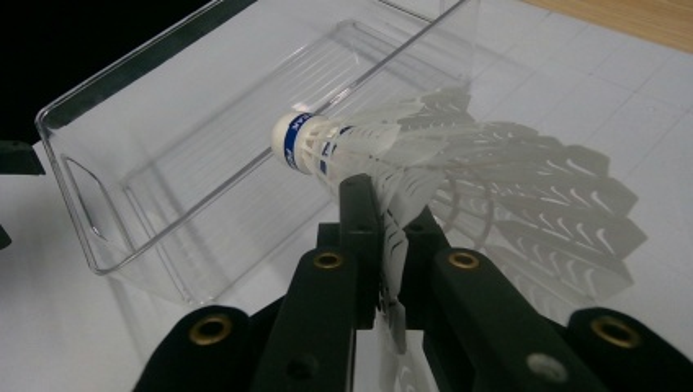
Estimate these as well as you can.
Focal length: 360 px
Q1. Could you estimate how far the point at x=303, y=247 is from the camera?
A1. 0.225 m

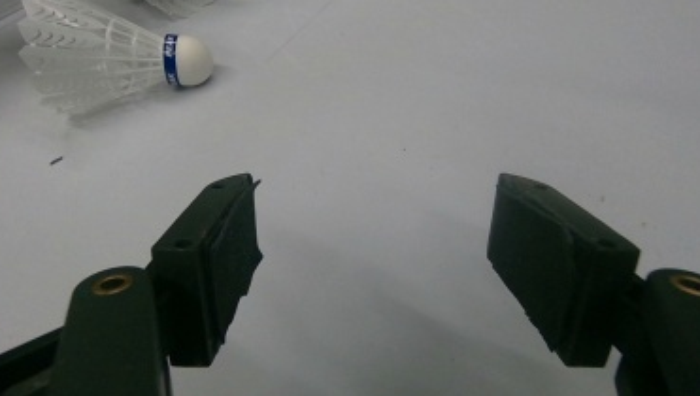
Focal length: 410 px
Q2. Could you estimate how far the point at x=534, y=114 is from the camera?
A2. 0.179 m

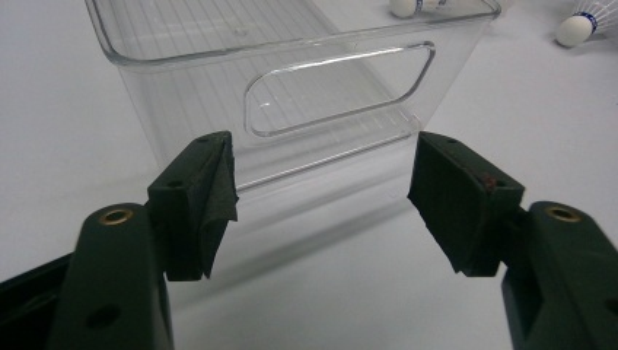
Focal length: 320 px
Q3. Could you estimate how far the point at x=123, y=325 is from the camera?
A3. 0.048 m

